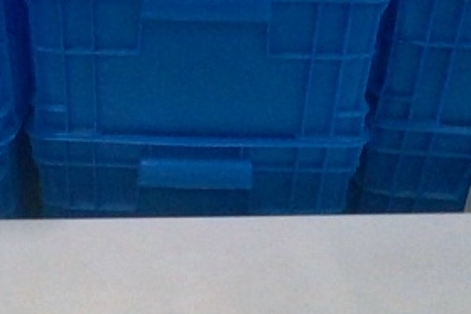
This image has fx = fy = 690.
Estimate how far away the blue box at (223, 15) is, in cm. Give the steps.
Actual span ≈ 29.0 cm
Endpoints: (31, 15), (380, 15)
Span in the image = 380 - 31 = 349 px
Distance from the camera = focal length * actual span / span in the image = 690 * 29.0 / 349 = 57.3 cm
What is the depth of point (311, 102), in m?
0.605
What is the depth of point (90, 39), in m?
0.572
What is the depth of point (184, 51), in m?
0.578
